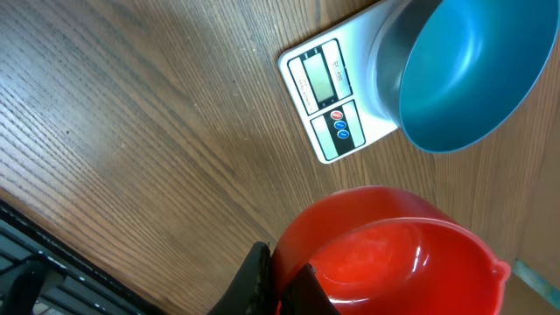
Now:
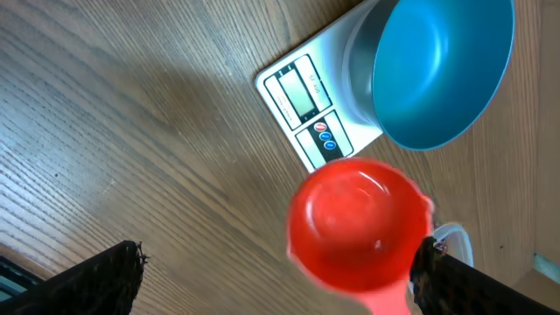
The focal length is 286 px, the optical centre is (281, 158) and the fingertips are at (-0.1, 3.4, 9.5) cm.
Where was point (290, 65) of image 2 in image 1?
[316, 48]
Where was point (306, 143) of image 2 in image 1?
[320, 130]
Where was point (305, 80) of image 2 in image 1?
[330, 66]
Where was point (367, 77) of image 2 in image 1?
[396, 73]
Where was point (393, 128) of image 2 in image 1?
[410, 125]
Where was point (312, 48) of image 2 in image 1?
[342, 33]
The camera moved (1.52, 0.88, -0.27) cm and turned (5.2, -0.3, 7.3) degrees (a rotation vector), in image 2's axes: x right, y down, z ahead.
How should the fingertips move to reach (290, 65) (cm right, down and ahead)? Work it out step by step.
Match in image 1: (316, 48)
Lens distortion: small, but there's too little parallax to triangulate reliably
Depth by eye ≈ 29.0 cm
Right of the camera = (x - centre x) * depth / focal length = (290 - 281) * 29.0 / 286 = 0.9 cm
Down from the camera = (y - centre y) * depth / focal length = (65 - 158) * 29.0 / 286 = -9.4 cm
From the fingertips = (right, down, depth) - fingertips = (0.9, -9.4, 29.0) - (-0.1, 3.4, 9.5) = (1.0, -12.8, 19.5) cm
Is that point where the fingertips would close? no
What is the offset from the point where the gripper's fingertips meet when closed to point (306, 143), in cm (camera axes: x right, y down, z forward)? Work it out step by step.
Match in image 1: (320, 130)
Lens distortion: small
Without the rotation = (320, 130) rotated by (-5.2, 0.3, -7.3) degrees = (319, 151)
Disparity in x = 319 - 306 = 13 px
Pixels from centre = 319 - 281 = 38 px
Depth = (focal length * move right - pixels from centre * move ahead) / disparity = (286 * 1.52 - 38 * (-0.27)) / 13 = (434.72 - (-10.26)) / 13 = 444.98 / 13 = 34.2 cm
Right of the camera = (x - centre x) * depth / focal length = (306 - 281) * 34.2 / 286 = 3.0 cm
Down from the camera = (y - centre y) * depth / focal length = (143 - 158) * 34.2 / 286 = -1.8 cm
From the fingertips = (right, down, depth) - fingertips = (3.0, -1.8, 34.2) - (-0.1, 3.4, 9.5) = (3.1, -5.2, 24.7) cm
Is that point where the fingertips would close? no
